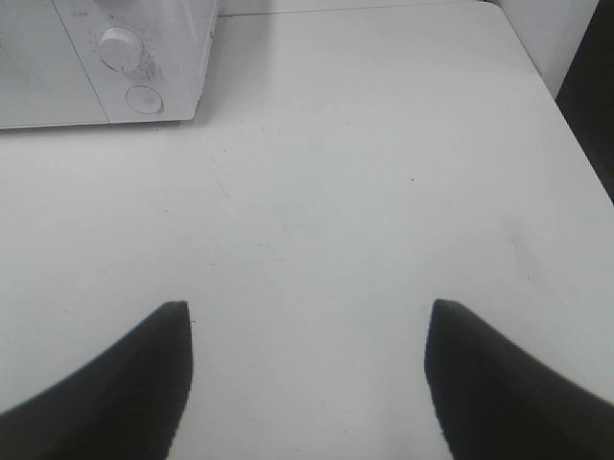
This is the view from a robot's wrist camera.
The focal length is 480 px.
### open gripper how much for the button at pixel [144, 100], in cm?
About 3.5 centimetres.

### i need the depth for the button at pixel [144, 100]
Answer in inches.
About 19.7 inches.

